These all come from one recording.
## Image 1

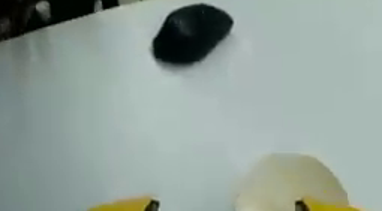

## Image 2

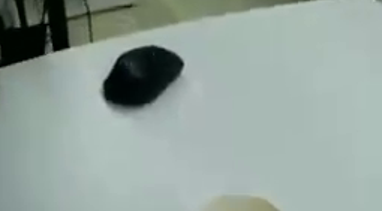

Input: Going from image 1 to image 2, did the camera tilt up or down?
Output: Up.
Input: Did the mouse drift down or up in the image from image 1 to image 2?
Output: Down.
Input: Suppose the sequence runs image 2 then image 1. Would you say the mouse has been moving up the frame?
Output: Yes.
